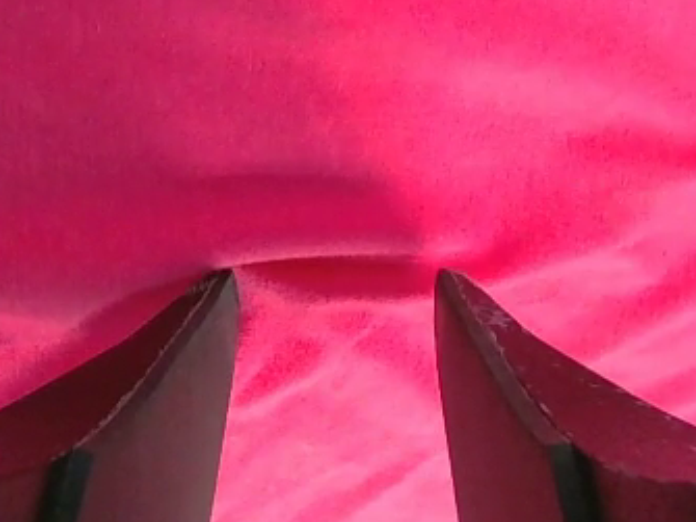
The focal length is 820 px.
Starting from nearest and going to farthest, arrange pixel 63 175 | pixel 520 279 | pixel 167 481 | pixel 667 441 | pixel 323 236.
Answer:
pixel 667 441 → pixel 167 481 → pixel 63 175 → pixel 323 236 → pixel 520 279

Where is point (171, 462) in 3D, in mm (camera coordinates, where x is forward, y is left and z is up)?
(97, 21, -23)

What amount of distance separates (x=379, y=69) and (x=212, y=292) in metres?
0.043

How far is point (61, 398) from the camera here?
0.088 m

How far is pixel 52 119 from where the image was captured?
4.32 inches

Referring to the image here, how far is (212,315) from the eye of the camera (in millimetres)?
124

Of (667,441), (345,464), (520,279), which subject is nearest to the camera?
(667,441)

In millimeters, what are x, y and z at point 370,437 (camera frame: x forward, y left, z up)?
(182, -5, -38)

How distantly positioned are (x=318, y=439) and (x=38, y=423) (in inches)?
3.98

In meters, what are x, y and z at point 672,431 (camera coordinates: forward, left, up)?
(0.078, -0.030, -0.016)

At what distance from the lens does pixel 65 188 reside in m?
0.117

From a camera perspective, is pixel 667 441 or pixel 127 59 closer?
pixel 667 441

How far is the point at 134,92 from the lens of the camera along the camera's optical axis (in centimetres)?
11.1

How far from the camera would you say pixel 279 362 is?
15.6cm

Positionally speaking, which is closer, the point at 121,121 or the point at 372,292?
the point at 121,121

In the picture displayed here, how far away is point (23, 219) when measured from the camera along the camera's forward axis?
0.386 feet

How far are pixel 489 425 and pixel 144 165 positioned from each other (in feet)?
0.201

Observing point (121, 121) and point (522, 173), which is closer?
point (121, 121)

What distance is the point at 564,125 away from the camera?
14.6 cm

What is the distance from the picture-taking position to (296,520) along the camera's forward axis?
0.637 feet

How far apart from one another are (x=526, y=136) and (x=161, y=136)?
0.209ft

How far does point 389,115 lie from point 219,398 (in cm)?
5.2

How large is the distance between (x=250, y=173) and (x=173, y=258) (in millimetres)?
18
